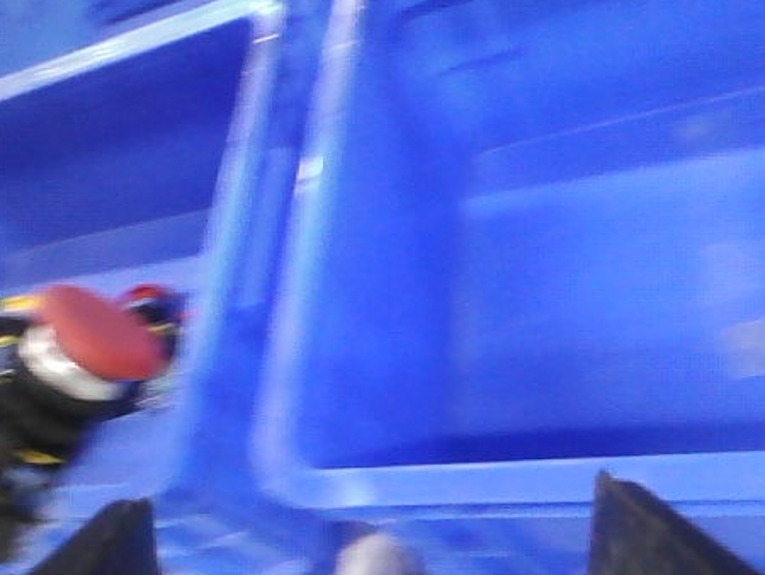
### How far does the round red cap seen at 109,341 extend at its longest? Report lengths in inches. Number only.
1.4

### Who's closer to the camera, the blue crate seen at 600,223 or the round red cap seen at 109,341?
round red cap

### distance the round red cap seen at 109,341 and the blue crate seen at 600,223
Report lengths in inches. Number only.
14.3

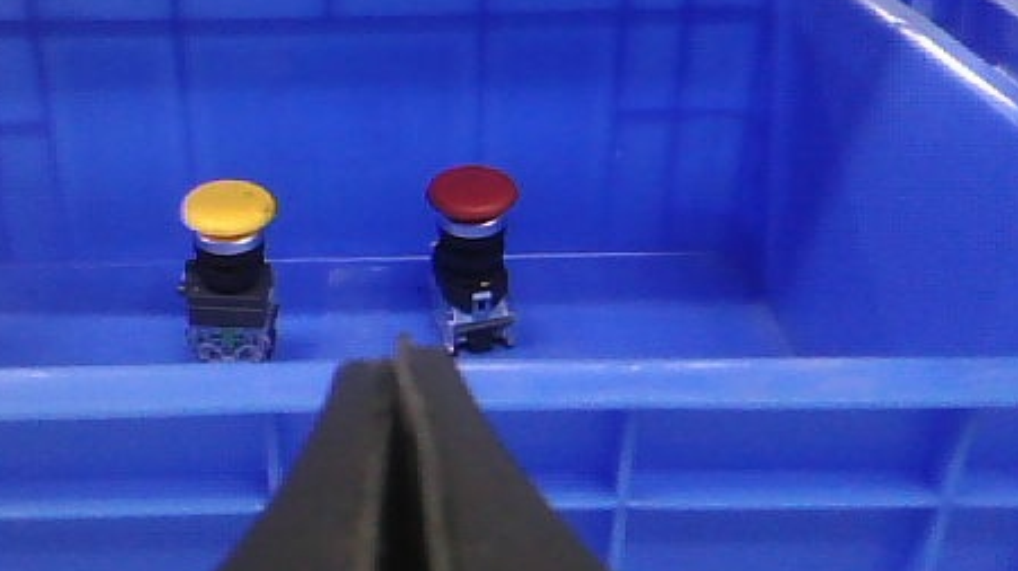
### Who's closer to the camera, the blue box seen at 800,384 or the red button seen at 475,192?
blue box

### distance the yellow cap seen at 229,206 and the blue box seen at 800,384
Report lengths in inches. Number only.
11.1

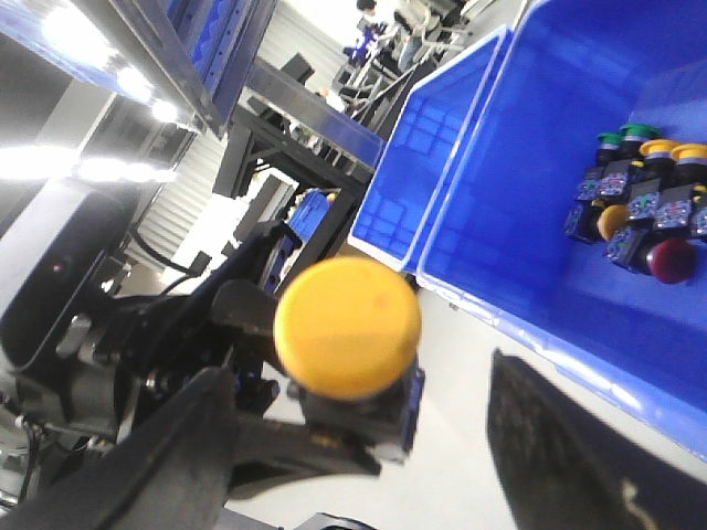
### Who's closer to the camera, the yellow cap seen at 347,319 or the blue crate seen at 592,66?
yellow cap

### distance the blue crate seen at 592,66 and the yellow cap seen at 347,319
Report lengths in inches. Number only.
22.8

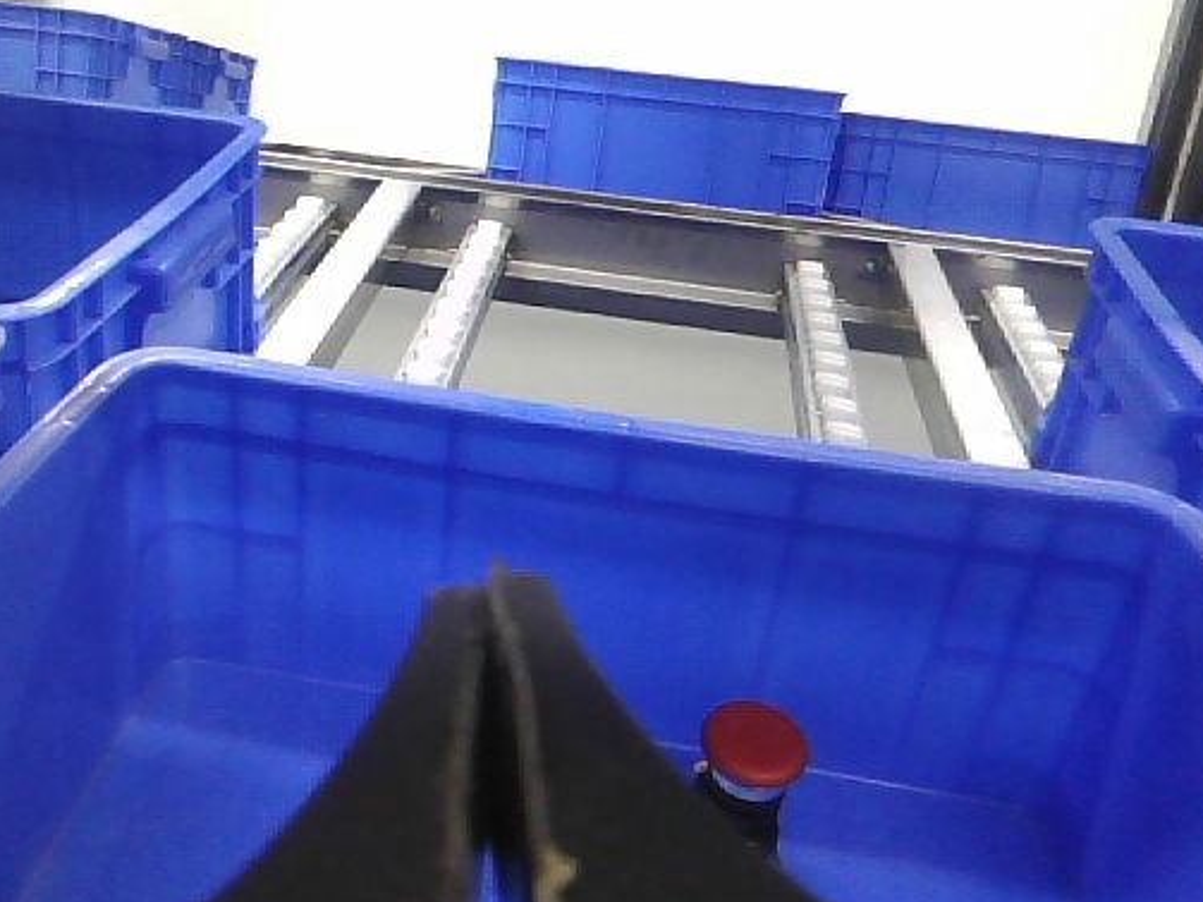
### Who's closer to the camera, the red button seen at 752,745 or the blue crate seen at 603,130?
red button

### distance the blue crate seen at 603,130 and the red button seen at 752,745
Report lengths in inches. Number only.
44.5

